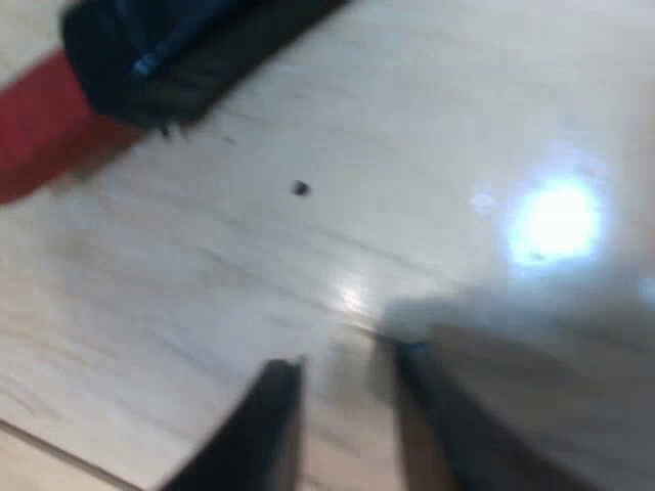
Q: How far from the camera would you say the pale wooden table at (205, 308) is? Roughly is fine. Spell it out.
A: Sixteen centimetres
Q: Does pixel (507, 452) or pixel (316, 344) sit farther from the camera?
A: Pixel (316, 344)
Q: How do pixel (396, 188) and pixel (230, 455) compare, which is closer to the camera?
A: Pixel (230, 455)
